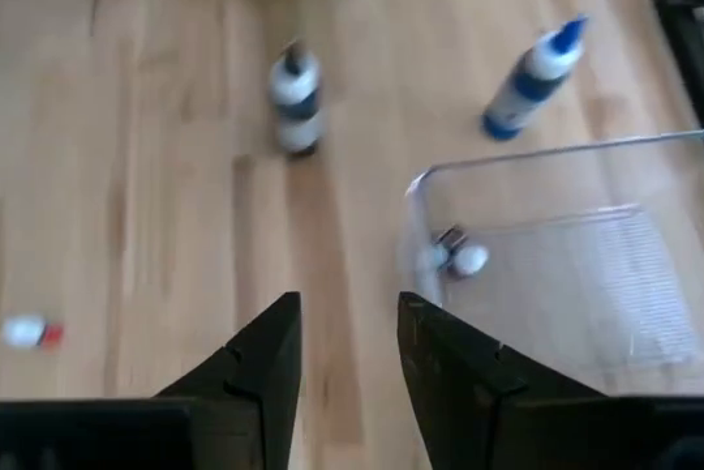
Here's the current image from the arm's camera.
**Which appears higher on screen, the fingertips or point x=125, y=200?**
point x=125, y=200

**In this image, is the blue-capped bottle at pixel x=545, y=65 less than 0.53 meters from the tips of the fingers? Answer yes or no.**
yes

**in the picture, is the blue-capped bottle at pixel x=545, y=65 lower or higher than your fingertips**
higher

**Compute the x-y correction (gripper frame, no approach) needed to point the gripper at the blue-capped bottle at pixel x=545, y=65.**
0.145 meters right, then 0.064 meters up

